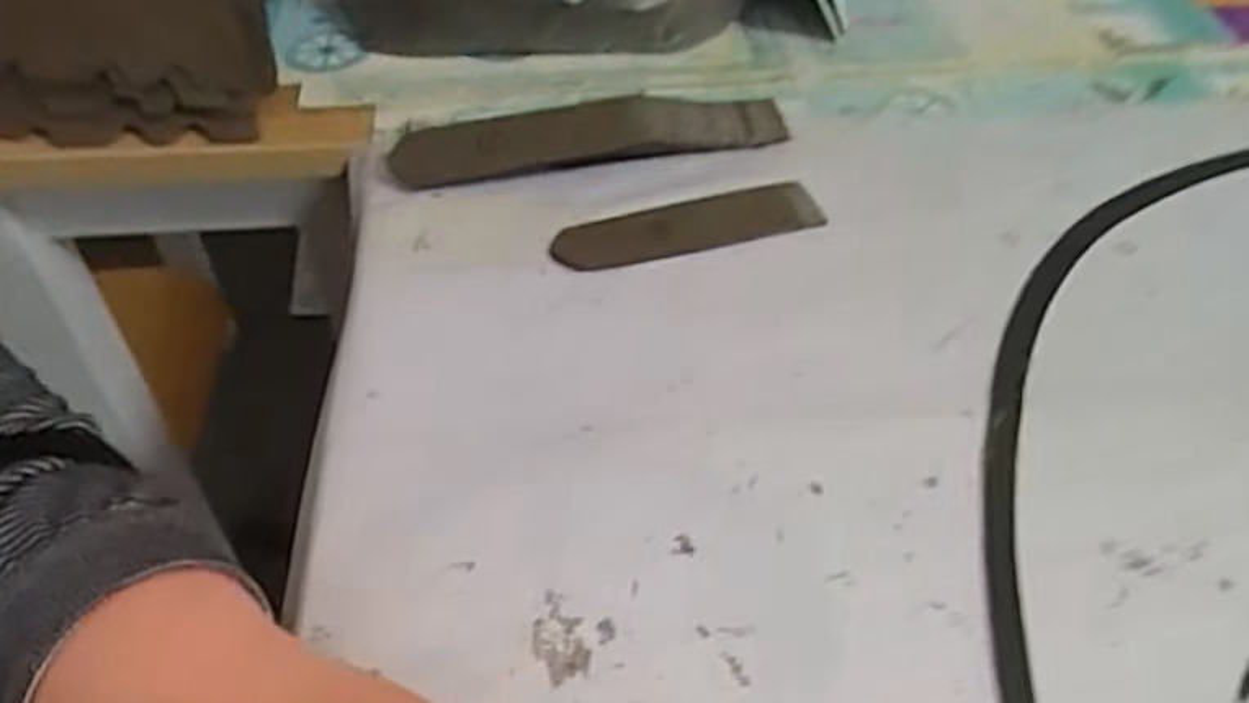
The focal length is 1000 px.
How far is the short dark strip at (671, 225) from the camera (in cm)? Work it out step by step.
Opposite edges: (550, 256), (814, 200)
Actual span ≈ 10.7 cm
Apparent span = √((814 − 550)² + (256 − 200)²) = 270 px
Distance = focal length × actual span / apparent span = 1000 × 10.7 / 270 = 39.6 cm
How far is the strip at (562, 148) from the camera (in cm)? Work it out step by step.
Opposite edges: (385, 161), (779, 111)
Actual span ≈ 16.7 cm
Apparent span = √((779 − 385)² + (161 − 111)²) = 397 px
Distance = focal length × actual span / apparent span = 1000 × 16.7 / 397 = 42.1 cm
